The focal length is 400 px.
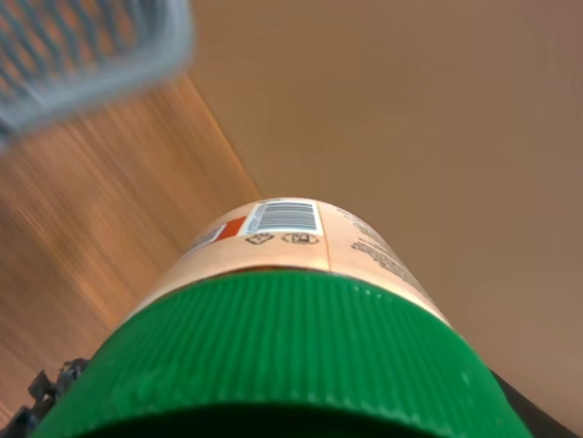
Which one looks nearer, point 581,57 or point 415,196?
point 581,57

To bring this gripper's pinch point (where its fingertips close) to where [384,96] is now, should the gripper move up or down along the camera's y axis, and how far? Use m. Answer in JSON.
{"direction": "up", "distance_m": 0.208}

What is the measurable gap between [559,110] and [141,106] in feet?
1.842

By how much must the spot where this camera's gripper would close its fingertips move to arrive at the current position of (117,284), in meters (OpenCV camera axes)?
(-0.210, 0.046, 0.381)

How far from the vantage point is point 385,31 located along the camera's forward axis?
0.516 meters

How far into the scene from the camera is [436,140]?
22.48 inches

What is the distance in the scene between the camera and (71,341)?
1.368 ft

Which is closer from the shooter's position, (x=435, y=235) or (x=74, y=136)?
(x=74, y=136)

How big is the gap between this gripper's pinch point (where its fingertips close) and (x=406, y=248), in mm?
638

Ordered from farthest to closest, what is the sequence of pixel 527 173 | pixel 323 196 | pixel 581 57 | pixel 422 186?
pixel 323 196
pixel 422 186
pixel 527 173
pixel 581 57

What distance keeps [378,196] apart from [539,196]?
23.1cm

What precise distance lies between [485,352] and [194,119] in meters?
0.694

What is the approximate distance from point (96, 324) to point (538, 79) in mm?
600

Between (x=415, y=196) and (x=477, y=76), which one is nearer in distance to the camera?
(x=477, y=76)

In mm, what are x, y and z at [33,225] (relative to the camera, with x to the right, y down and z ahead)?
(-278, 7, 416)

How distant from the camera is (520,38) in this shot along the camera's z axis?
0.465 meters

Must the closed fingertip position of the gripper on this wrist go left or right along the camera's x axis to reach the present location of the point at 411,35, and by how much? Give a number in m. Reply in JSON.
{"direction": "right", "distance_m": 0.156}

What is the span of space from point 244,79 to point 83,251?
35.8cm

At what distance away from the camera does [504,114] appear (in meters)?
0.517

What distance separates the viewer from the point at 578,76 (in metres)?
0.464

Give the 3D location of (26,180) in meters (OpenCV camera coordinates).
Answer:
(-0.290, -0.042, 0.423)

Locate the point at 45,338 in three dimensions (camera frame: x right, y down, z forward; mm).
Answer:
(-253, 123, 398)

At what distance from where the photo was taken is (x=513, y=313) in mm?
690

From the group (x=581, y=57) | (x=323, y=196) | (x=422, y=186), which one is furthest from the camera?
(x=323, y=196)

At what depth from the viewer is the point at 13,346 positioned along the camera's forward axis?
1.229 feet

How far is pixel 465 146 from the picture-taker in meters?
0.559

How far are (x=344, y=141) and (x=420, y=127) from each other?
0.118 metres
